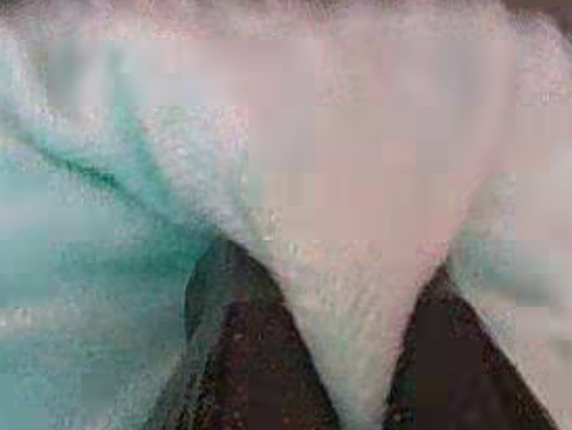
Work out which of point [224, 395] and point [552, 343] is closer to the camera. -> point [224, 395]
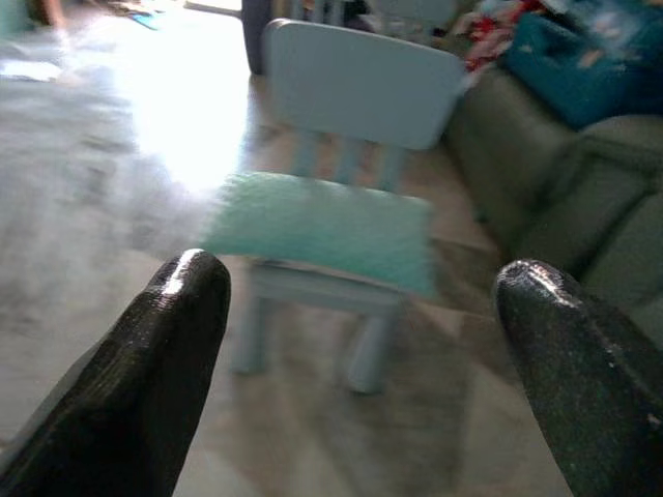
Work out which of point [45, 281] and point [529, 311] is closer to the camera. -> point [529, 311]
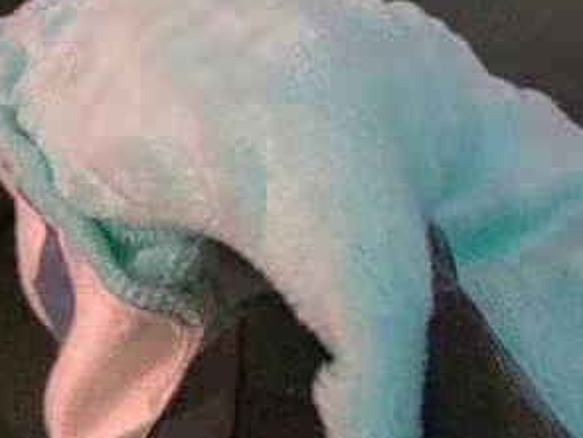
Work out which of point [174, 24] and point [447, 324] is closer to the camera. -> point [447, 324]
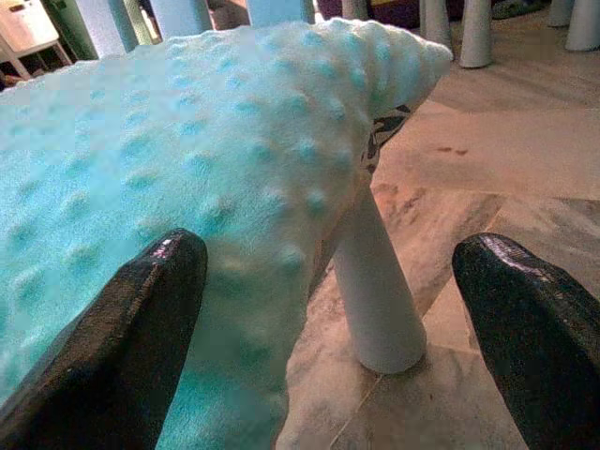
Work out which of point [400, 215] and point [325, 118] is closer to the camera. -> point [325, 118]
